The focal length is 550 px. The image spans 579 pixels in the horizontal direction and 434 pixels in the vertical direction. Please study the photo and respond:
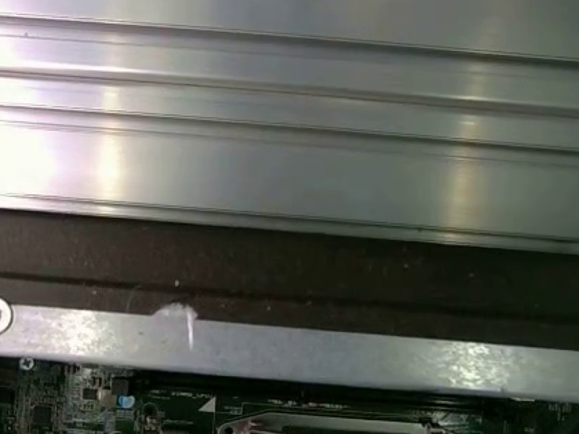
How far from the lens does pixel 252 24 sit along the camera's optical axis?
25.0cm

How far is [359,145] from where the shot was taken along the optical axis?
25.2cm

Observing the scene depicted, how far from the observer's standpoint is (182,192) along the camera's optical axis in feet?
0.803

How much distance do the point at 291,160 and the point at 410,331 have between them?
0.185m

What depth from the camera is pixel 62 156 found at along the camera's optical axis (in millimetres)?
240

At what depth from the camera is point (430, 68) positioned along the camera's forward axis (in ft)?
0.840

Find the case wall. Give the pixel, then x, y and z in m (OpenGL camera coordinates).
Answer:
(237, 342), at (-0.006, -0.016, -0.067)

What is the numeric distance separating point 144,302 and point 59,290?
0.42 inches

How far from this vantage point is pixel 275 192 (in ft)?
0.815

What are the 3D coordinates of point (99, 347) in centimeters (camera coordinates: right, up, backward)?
(-2.4, -1.6, -6.5)

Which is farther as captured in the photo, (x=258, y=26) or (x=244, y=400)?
(x=258, y=26)

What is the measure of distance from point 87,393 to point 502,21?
0.241 metres

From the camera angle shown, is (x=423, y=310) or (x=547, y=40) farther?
(x=547, y=40)

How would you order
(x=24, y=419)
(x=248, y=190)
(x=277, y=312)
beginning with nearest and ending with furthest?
(x=277, y=312), (x=24, y=419), (x=248, y=190)

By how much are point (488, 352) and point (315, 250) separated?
0.025m

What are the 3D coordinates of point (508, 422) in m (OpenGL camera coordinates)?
(0.087, -0.082, -0.221)

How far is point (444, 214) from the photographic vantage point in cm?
25.4

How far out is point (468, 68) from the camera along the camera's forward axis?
258 mm
